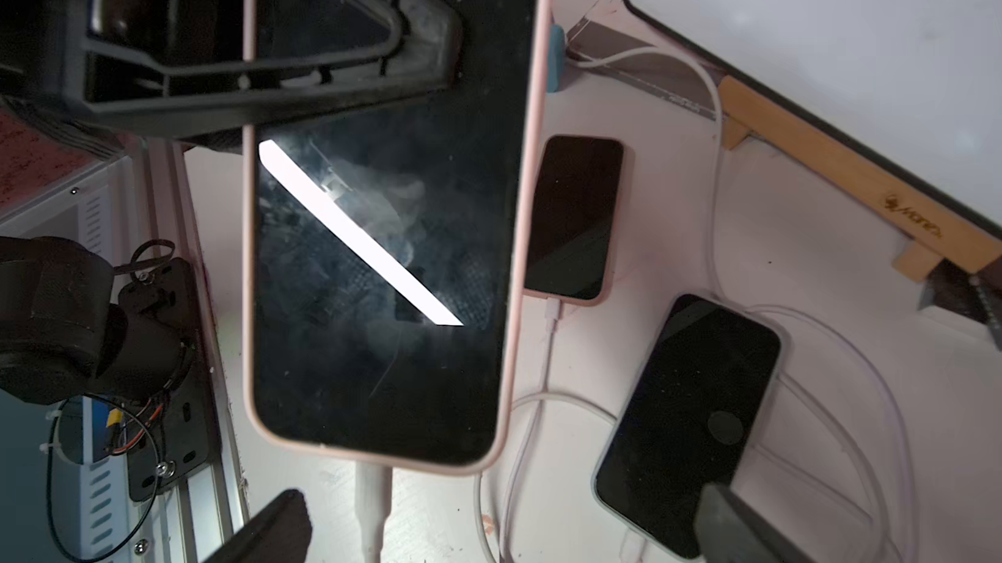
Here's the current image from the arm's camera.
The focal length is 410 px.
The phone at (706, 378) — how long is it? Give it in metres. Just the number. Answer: 0.150
